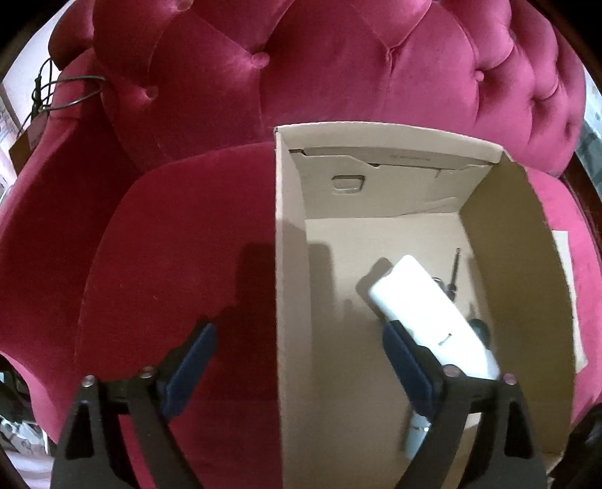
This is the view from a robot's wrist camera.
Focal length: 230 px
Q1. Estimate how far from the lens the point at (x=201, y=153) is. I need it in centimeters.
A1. 34.2

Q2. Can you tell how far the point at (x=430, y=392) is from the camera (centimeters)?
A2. 6.4

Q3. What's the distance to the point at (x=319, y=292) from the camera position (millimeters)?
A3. 210

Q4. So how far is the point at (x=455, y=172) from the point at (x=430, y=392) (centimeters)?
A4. 19.9

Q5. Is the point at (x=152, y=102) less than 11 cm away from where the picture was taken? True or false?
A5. False.

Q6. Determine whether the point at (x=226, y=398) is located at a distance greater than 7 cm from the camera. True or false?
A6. True.

